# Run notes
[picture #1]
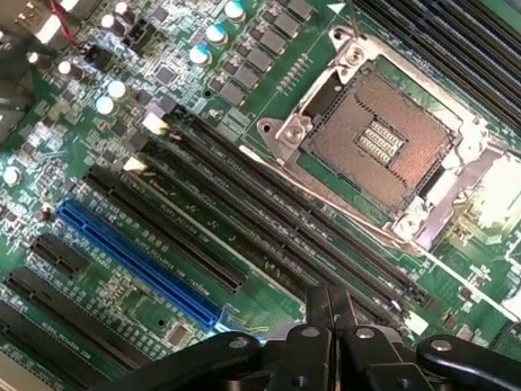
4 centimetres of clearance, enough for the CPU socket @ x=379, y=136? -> No.
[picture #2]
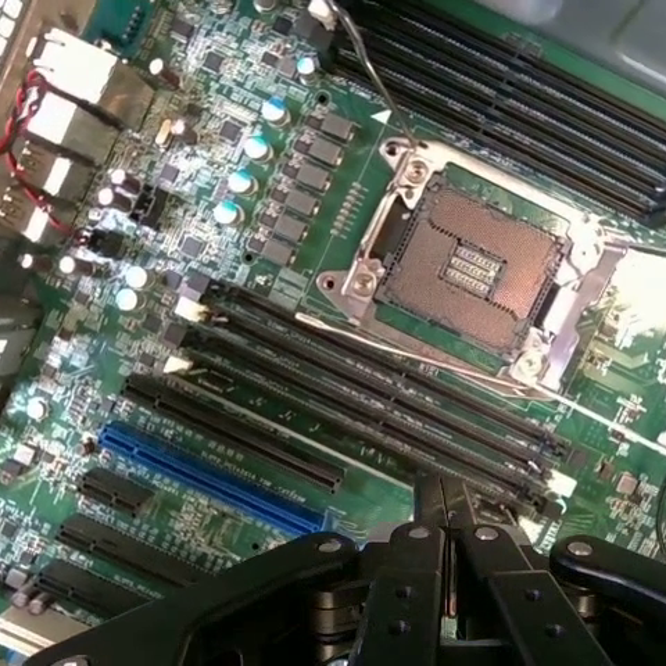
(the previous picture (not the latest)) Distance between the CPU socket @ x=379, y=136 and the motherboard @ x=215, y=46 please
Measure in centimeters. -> It comes to 9.0 centimetres.
